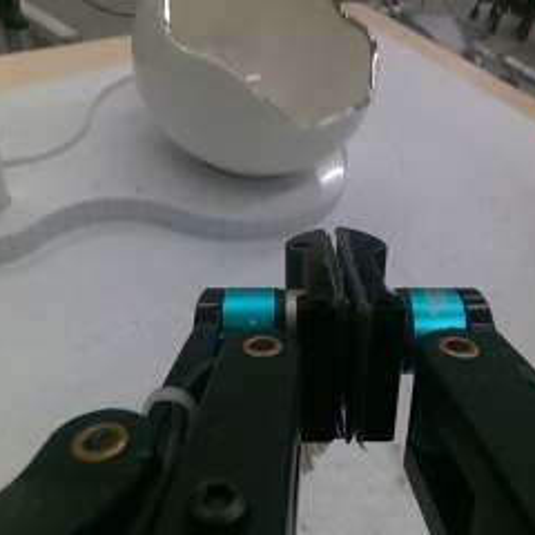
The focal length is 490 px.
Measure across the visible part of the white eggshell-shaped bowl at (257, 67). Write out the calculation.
Real size ~ 12.8 cm
Opposite edges: (139, 88), (373, 88)
Apparent size = 373 - 139 = 234 px
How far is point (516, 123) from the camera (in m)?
0.473
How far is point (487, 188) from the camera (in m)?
0.375
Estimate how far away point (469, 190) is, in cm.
36.7
